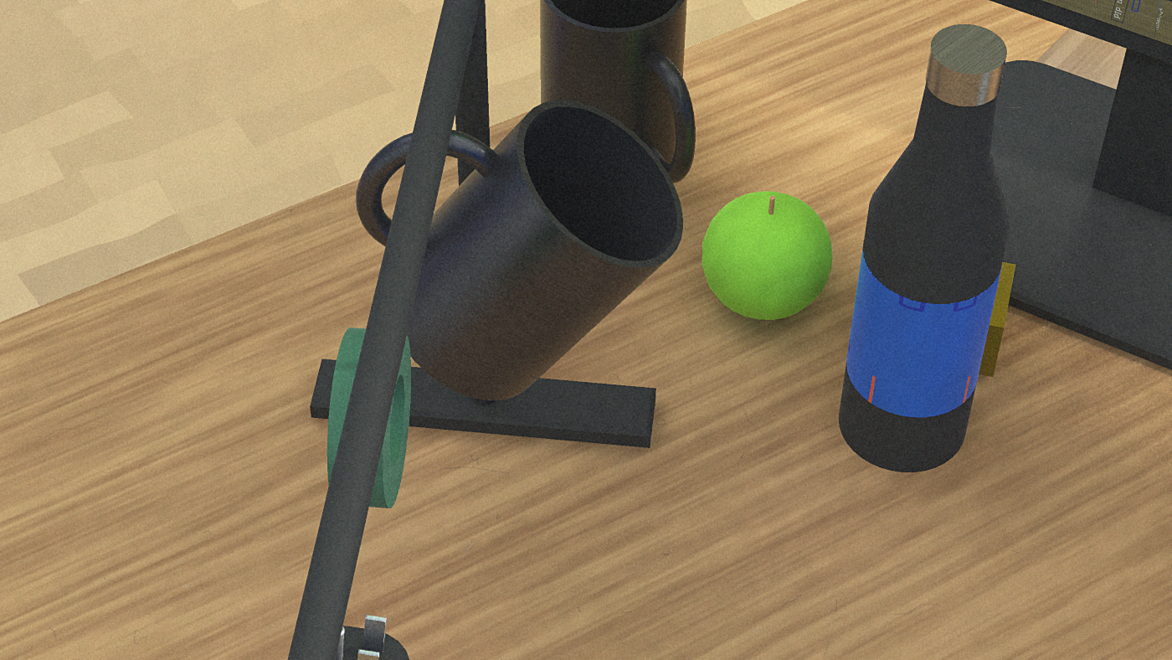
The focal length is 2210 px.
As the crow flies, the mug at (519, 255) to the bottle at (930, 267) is 19.8 cm.
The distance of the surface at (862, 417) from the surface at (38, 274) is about 136.5 cm.
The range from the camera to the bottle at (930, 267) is 92.3 cm.
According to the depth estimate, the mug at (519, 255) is 81.8 cm from the camera.
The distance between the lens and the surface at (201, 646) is 95.7 cm.
